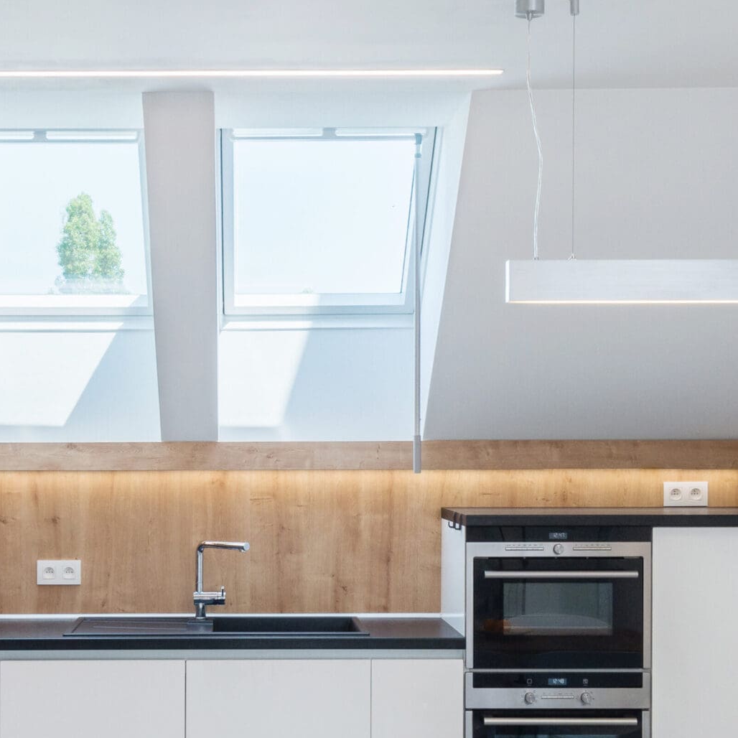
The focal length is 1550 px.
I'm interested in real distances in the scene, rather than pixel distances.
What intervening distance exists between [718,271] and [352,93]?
1672 mm

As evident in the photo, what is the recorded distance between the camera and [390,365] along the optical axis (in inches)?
227

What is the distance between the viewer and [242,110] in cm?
489

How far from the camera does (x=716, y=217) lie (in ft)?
16.4

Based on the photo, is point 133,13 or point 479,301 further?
point 479,301

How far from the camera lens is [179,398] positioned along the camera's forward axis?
18.1 feet

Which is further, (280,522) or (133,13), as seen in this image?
(280,522)

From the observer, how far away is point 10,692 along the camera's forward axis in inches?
195

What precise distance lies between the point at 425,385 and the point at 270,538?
84 cm

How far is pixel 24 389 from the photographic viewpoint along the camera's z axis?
5.76 m

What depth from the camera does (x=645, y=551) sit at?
511 centimetres

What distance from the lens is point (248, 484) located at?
5.80 m

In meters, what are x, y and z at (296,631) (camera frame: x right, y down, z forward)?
(-0.26, 0.95, 5.59)

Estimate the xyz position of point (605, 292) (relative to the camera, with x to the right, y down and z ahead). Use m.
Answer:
(0.51, -0.16, 3.31)

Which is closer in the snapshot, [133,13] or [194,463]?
[133,13]

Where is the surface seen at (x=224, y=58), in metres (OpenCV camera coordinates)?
(-0.37, -0.81, 4.27)

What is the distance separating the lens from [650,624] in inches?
200

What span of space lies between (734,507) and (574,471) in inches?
25.7

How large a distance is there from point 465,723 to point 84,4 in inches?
97.7

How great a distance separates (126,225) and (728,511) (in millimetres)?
2337

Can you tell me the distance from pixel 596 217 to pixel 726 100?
58 centimetres
